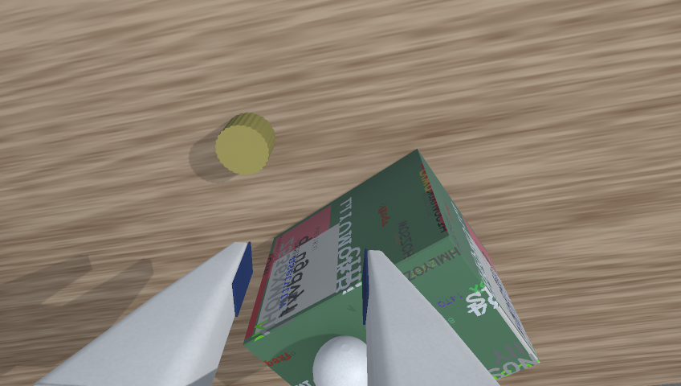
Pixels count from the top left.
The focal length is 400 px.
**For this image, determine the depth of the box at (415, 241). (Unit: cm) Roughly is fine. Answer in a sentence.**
The distance between the lens and the box at (415, 241) is 18 centimetres.

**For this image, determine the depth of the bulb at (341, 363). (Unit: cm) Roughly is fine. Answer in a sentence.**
The distance between the lens and the bulb at (341, 363) is 17 centimetres.

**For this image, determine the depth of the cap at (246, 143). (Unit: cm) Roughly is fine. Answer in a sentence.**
The distance between the lens and the cap at (246, 143) is 23 centimetres.

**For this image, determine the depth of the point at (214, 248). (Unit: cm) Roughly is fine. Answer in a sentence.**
The distance between the lens and the point at (214, 248) is 29 centimetres.

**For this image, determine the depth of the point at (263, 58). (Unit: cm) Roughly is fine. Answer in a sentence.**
The distance between the lens and the point at (263, 58) is 23 centimetres.

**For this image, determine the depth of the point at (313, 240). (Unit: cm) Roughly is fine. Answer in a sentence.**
The distance between the lens and the point at (313, 240) is 24 centimetres.

